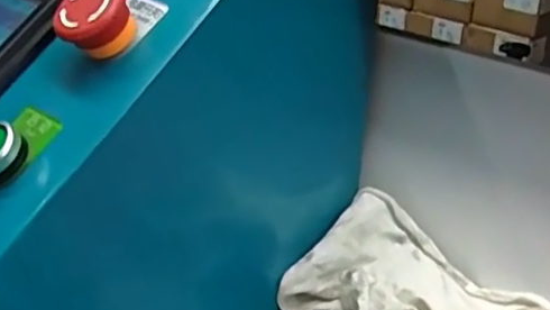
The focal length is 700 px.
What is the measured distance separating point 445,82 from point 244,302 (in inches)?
8.40

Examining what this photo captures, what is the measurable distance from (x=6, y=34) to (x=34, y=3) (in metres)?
0.023

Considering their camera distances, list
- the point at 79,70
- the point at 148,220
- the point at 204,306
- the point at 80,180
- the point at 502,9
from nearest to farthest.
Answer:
the point at 79,70 → the point at 80,180 → the point at 148,220 → the point at 204,306 → the point at 502,9

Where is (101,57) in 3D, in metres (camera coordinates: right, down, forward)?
(-0.086, -0.048, 0.345)

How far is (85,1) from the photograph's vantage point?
1.098 ft

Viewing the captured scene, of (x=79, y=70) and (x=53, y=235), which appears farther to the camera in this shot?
(x=53, y=235)

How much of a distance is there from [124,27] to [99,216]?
0.489 ft

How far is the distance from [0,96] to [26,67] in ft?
0.065

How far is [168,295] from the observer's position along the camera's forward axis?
50.7cm

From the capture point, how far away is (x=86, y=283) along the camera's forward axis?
0.473 m

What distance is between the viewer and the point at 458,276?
47.6 cm

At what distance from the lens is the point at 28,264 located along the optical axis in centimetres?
44.5

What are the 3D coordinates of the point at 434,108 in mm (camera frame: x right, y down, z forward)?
(105, -31, 460)

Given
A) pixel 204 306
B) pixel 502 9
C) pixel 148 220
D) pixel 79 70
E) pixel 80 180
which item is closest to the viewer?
pixel 79 70

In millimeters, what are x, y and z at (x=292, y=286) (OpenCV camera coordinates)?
(11, 87, 466)

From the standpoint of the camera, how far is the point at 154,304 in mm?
504

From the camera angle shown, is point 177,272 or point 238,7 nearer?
point 238,7

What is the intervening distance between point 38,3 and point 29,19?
1.2 cm

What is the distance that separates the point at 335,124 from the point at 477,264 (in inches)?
5.34

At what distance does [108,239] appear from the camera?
1.502ft

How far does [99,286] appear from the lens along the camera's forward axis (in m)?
0.478

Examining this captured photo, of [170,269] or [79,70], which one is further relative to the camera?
[170,269]

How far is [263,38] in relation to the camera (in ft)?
1.296
